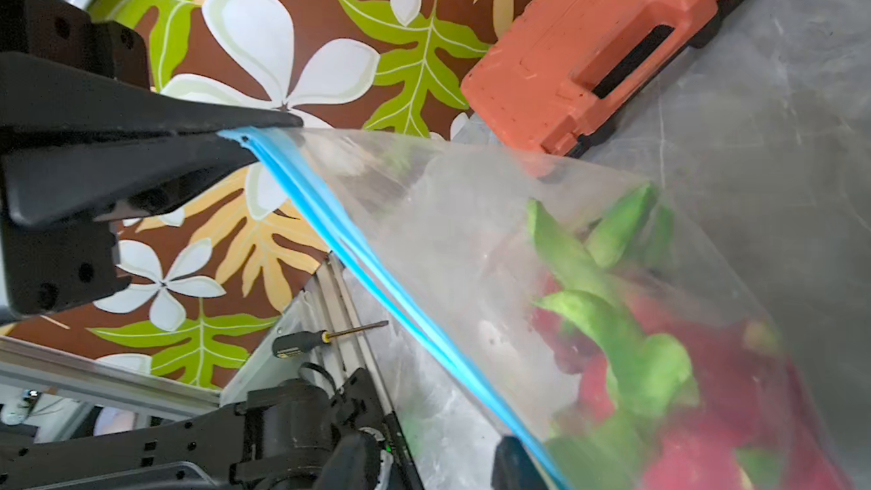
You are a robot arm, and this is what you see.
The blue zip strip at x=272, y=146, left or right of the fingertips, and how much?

Left by 4.6 cm.

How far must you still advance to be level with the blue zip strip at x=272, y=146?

6.2 cm.

